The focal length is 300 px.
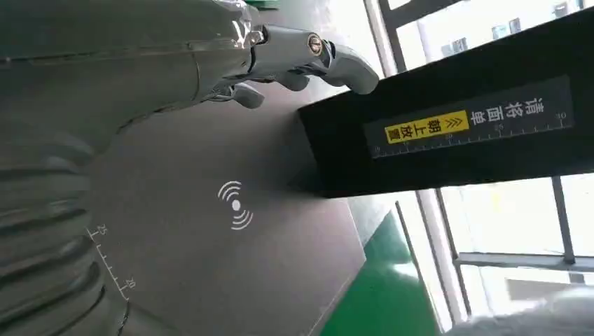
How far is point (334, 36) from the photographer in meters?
0.62

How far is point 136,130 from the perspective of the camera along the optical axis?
0.840 ft

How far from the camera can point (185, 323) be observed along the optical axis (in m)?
0.26

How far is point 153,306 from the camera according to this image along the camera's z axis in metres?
0.24

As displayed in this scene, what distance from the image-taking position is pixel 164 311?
244 millimetres
